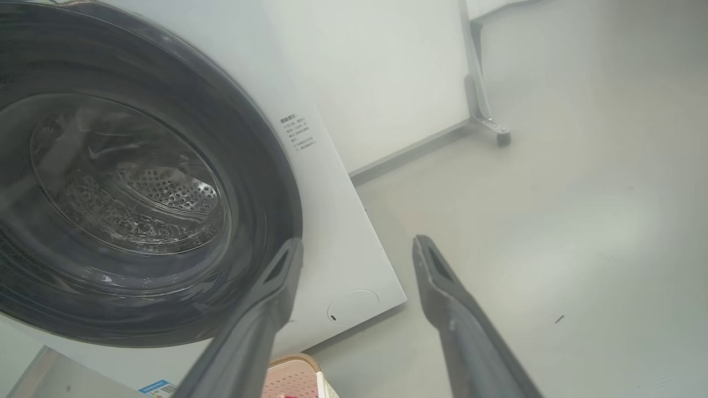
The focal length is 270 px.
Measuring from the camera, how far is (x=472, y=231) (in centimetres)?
70.7

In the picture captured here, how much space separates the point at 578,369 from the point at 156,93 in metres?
0.684

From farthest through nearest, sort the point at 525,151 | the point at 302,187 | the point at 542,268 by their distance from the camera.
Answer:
the point at 525,151 → the point at 542,268 → the point at 302,187

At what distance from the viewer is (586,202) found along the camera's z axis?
63.2 centimetres

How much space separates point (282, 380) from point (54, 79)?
53.1 cm

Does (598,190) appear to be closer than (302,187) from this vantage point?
No

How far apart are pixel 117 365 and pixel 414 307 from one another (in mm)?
589

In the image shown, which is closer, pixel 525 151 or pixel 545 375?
pixel 545 375

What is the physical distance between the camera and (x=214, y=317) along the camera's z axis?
0.440 meters

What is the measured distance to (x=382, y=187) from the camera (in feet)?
3.424

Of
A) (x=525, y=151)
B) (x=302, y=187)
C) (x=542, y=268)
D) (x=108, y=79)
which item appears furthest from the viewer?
(x=525, y=151)

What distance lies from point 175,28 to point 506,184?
819mm

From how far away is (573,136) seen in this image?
81.8cm

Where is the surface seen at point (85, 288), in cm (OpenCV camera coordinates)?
(-39.5, 10.0, 38.3)

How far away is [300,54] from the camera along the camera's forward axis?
81.4 centimetres

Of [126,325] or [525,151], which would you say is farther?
[525,151]

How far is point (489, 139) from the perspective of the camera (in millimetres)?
1000

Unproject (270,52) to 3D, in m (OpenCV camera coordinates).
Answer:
(-0.093, -0.189, 0.300)

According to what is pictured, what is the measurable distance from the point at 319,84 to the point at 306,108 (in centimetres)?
61.5

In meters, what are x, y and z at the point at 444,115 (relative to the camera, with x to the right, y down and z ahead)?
(0.347, -0.403, 1.033)

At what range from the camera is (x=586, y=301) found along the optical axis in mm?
479

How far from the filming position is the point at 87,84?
264 mm

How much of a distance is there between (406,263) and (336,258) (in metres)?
0.289
